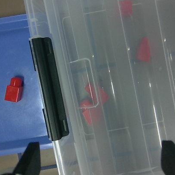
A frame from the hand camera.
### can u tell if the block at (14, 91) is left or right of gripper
It's left for the block at (14, 91).

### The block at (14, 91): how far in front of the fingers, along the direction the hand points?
0.322 m ahead.

